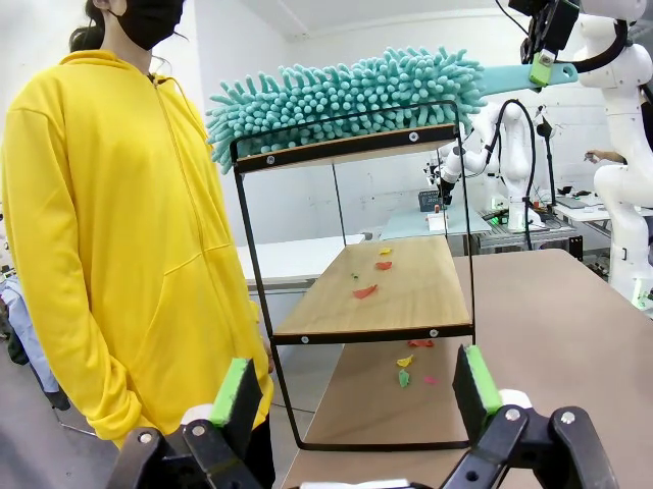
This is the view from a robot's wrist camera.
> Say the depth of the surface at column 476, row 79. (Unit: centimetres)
About 29.1 cm
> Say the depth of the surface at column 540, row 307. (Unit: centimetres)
About 65.6 cm
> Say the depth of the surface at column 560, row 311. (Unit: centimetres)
About 61.8 cm
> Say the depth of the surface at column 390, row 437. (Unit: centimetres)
About 40.6 cm
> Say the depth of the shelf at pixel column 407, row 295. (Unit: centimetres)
About 41.7 cm
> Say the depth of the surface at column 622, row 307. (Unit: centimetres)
About 56.8 cm
